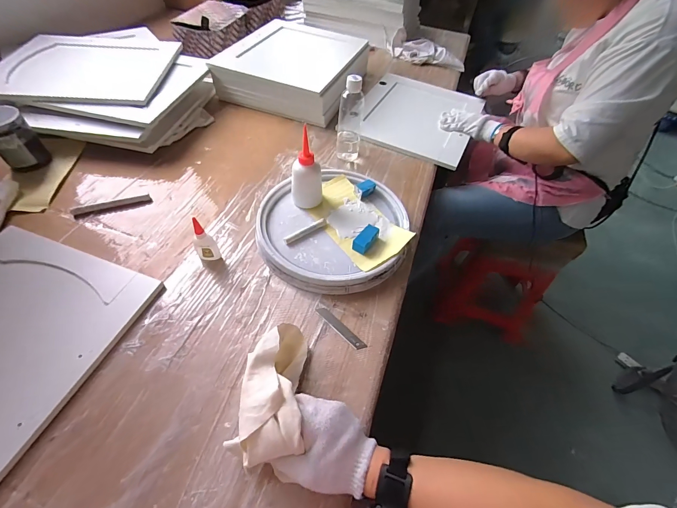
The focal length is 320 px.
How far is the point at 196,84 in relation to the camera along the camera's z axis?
85.9cm

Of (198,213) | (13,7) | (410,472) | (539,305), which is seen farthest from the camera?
(539,305)

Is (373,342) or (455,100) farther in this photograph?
(455,100)

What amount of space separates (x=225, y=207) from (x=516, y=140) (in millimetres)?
711

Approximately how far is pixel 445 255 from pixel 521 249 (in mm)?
397

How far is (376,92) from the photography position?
101.7 cm

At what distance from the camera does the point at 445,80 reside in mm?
1128

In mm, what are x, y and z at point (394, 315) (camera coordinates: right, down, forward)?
(96, 106, 555)

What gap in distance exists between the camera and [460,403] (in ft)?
4.086

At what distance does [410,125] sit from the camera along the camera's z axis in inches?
36.24

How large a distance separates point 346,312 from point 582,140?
62.5 cm

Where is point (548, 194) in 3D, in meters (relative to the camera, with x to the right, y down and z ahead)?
(0.544, -0.155, 0.842)

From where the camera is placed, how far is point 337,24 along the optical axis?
1250mm

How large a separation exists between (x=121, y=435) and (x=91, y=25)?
4.815 feet

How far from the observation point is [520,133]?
2.572ft

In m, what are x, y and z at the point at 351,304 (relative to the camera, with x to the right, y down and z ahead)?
(0.022, 0.088, 0.562)

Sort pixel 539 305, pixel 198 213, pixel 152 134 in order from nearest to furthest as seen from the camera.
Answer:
pixel 198 213 < pixel 152 134 < pixel 539 305

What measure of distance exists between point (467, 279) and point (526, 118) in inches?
25.92

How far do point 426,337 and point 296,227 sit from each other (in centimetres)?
92.6

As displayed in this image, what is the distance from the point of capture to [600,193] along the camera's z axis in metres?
0.819

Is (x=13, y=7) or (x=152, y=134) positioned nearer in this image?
(x=152, y=134)

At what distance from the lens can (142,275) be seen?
561 millimetres

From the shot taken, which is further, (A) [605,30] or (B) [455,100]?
(B) [455,100]
